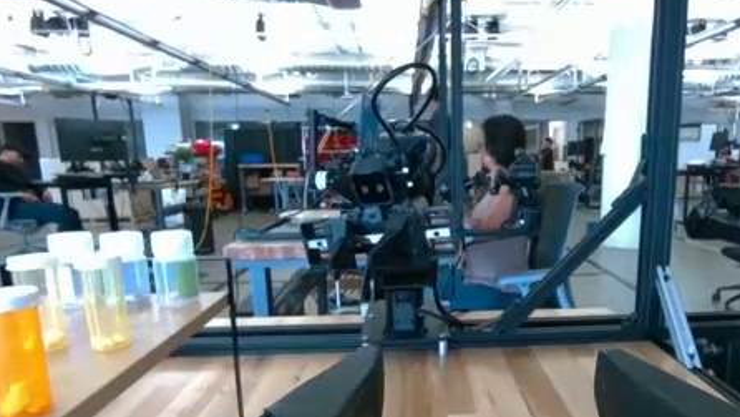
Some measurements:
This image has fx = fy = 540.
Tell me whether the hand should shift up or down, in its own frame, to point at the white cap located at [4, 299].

In the end effector's frame, pointing straight at the white cap located at [4, 299] requires the gripper to move down.

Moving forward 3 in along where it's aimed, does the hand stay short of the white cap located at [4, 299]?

Yes.

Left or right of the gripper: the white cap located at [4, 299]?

With respect to the fingers, the white cap located at [4, 299] is located on the left.

